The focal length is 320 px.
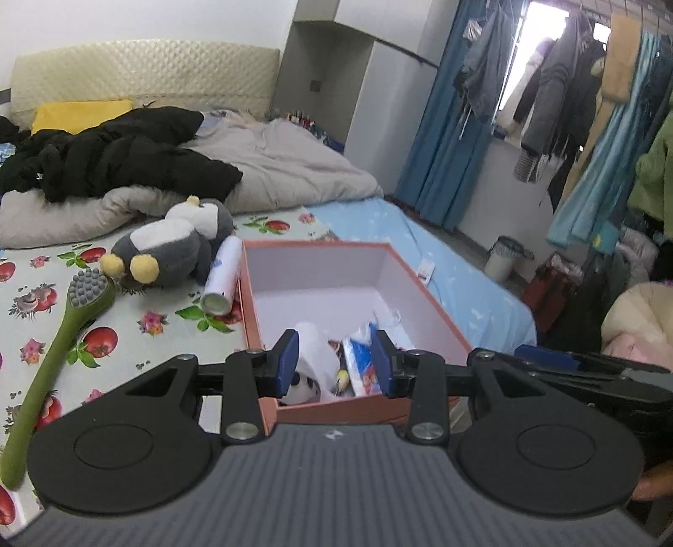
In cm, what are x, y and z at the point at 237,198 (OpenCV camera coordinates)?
(-26.9, -18.0, 81.5)

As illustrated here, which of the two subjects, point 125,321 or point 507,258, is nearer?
point 125,321

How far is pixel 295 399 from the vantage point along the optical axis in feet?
1.25

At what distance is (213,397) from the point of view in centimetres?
40.3

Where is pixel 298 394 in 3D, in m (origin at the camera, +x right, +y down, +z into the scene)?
(-0.049, 0.169, 0.385)

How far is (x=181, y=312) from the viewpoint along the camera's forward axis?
1.725 feet

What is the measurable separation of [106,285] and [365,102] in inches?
77.88

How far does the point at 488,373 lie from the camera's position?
0.08 m

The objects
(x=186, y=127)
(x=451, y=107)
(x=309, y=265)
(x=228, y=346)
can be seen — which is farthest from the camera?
(x=451, y=107)

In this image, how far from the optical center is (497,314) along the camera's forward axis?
743mm

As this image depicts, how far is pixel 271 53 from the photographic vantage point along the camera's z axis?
1751 mm

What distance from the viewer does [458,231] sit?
253.2 cm

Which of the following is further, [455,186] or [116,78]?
[455,186]

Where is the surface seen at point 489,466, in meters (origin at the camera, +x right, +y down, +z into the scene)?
(0.028, 0.037, 0.044)

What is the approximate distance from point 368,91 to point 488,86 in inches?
35.34

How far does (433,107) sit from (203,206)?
2265 millimetres

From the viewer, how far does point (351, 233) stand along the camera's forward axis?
916 mm

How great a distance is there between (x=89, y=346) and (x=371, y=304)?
562 millimetres

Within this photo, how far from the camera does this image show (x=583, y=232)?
102.4 cm

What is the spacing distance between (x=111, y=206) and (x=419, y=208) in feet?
7.75

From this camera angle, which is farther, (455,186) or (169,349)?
(455,186)

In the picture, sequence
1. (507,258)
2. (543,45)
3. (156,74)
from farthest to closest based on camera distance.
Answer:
1. (507,258)
2. (156,74)
3. (543,45)

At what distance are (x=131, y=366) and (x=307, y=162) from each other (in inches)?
37.90
